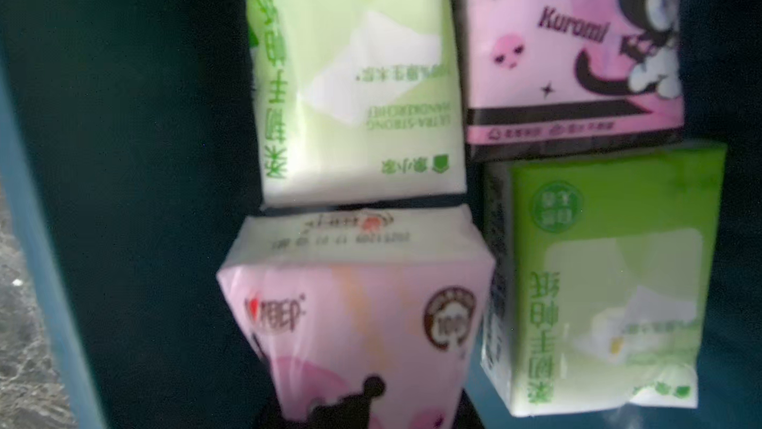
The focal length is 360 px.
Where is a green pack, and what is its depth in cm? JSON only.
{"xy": [601, 228], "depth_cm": 8.9}
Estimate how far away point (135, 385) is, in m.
0.07
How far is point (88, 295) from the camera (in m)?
0.06
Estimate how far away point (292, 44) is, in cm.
7.7
